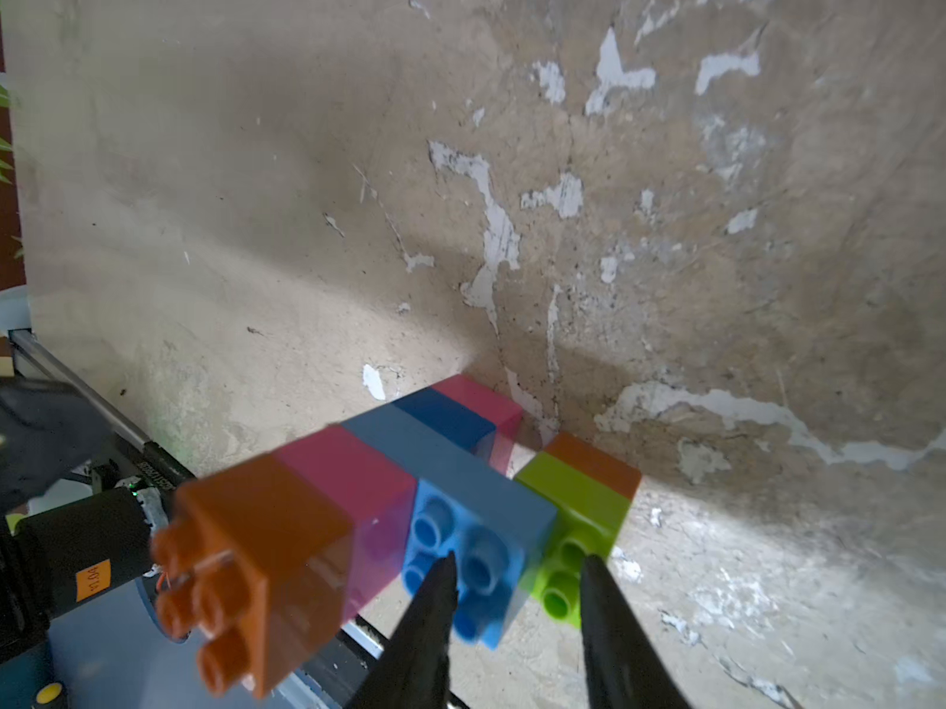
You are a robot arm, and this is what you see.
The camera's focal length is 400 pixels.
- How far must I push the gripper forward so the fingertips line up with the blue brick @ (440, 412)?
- approximately 5 centimeters
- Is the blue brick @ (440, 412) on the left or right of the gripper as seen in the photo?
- left
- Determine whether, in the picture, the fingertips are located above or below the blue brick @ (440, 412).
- below
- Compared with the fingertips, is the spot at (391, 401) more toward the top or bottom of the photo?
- top
